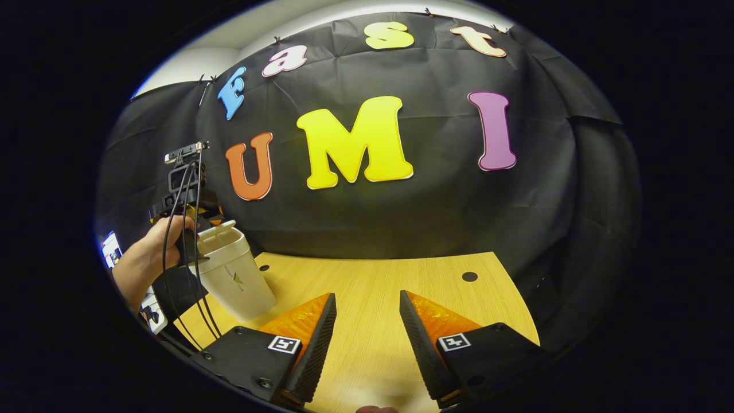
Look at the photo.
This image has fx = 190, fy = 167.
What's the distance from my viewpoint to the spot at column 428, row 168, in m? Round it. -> 0.48 metres.
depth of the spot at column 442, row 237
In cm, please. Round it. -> I'd estimate 59 centimetres.
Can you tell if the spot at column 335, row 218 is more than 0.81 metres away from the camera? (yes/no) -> no
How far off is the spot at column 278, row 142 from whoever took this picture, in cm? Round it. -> The spot at column 278, row 142 sits about 54 centimetres away.
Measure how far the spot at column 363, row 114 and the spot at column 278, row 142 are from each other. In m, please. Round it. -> 0.31 metres
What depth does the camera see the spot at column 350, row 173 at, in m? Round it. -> The camera is 0.53 metres from the spot at column 350, row 173.
